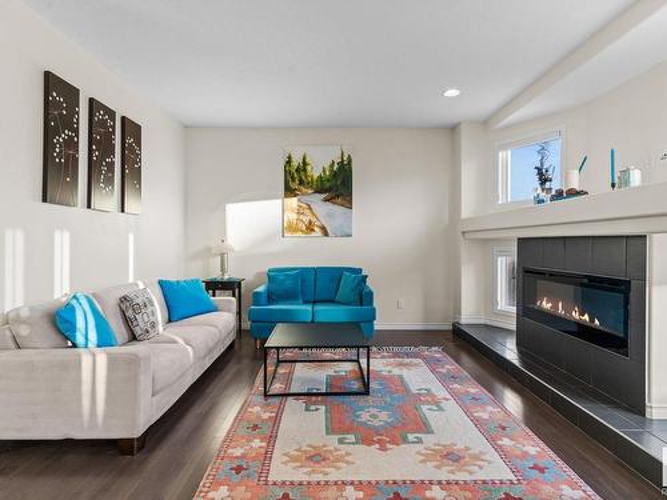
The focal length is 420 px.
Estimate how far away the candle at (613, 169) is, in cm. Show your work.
Edges: (612, 148), (613, 190)
Physical span: about 34.4 cm
Span in pixels = sqrt((613 - 612)^2 + (190 - 148)^2) = 42 px
Depth = focal length * physical span / span in pixels = 420 * 34.4 / 42 = 344.0 cm
